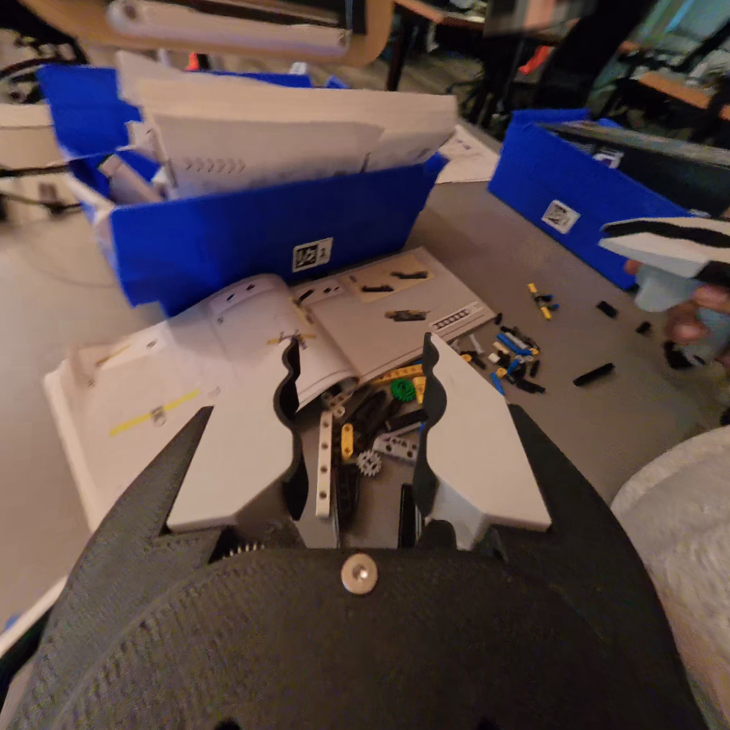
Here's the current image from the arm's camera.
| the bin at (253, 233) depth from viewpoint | 23cm |
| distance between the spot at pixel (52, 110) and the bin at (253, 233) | 22cm |
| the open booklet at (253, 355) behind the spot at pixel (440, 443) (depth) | 15cm |
